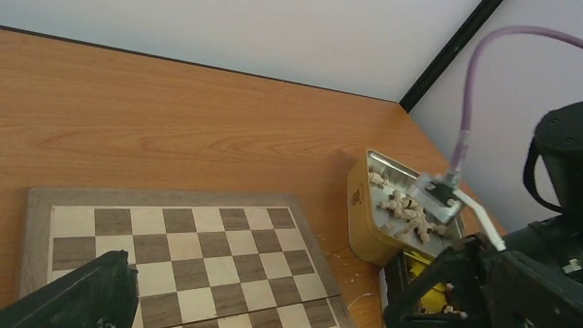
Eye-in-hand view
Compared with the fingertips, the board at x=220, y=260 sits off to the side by eighty-nine millimetres to the left.
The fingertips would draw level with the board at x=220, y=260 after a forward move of two hundred fifteen millimetres.
